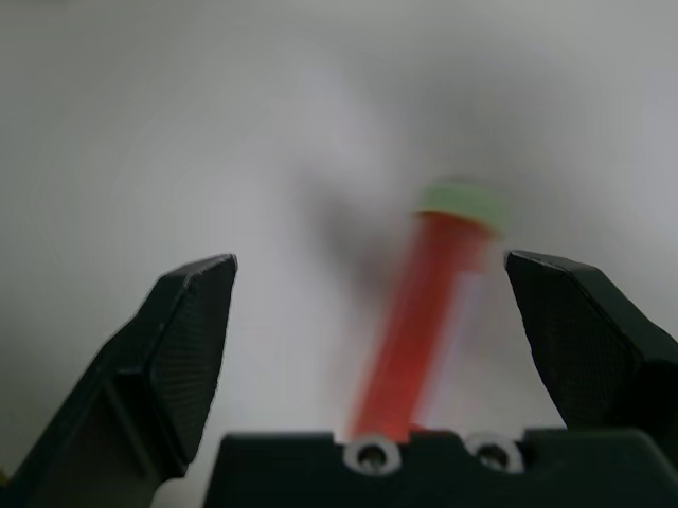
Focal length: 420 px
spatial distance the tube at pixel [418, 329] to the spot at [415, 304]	0.9 cm.
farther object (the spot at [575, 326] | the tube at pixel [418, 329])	The tube at pixel [418, 329].
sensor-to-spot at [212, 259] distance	9.2 cm.
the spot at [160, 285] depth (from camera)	7.3 cm.
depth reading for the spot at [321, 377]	15.7 cm.
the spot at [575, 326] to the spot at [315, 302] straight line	10.2 cm.
